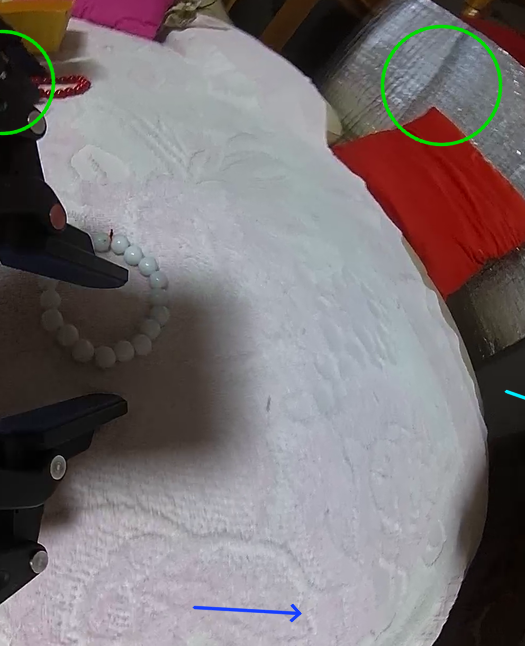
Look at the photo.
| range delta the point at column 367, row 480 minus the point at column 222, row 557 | 0.06m |
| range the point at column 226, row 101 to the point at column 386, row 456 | 0.44m |
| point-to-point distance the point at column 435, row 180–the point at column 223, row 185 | 0.60m |
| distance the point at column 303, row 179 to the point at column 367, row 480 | 0.29m |
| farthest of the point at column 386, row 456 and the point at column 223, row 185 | The point at column 223, row 185 |
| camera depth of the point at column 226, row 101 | 0.37m |
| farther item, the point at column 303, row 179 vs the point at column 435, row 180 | The point at column 435, row 180 |
